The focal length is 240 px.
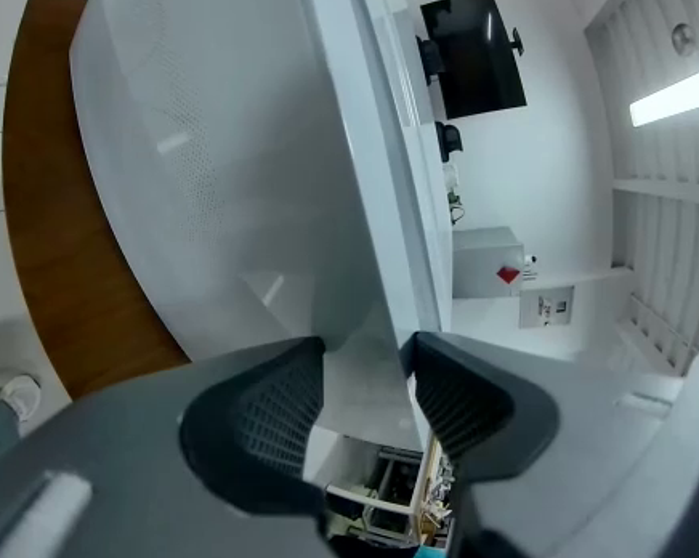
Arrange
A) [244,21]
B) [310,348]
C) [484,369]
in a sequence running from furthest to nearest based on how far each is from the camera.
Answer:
[310,348], [484,369], [244,21]

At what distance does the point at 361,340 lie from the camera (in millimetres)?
92

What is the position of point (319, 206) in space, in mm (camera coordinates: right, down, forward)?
(-8, -20, 64)

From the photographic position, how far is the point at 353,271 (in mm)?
74

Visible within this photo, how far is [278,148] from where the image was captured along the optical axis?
5.8 centimetres

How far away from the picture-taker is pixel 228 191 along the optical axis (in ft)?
0.236

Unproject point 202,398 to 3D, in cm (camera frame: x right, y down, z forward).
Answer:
(-3.6, 3.1, 5.5)

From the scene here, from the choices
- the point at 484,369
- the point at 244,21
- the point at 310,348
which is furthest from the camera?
the point at 310,348

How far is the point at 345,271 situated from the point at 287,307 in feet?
0.109

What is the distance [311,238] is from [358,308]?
2.9 centimetres

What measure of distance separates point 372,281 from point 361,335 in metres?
0.026

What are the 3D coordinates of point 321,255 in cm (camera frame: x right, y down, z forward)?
(-0.9, -0.7, 7.4)

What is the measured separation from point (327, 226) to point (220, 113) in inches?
1.90

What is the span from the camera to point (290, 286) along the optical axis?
87mm

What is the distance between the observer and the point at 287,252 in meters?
0.078

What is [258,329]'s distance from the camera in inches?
4.34

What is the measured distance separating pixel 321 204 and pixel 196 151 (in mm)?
50

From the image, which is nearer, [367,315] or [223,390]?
[223,390]

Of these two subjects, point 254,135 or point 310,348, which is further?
point 310,348

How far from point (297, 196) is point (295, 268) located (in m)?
0.026

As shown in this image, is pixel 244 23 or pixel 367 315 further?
pixel 367 315

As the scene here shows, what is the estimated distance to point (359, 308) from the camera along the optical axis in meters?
0.082

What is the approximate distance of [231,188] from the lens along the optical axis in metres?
0.071
